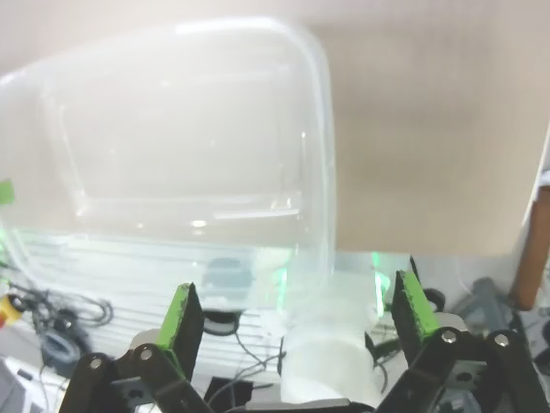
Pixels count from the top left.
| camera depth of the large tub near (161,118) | 31.0 centimeters |
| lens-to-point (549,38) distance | 21.5 centimeters |
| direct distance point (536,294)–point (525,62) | 156.0 centimeters |
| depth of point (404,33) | 24.4 centimeters |
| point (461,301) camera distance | 143.5 centimeters |
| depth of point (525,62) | 23.2 centimeters |
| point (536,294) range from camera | 129.9 centimeters |
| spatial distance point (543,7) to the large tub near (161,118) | 36.4 centimeters |
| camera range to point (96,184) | 35.6 centimeters |
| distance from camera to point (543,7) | 20.3 centimeters |
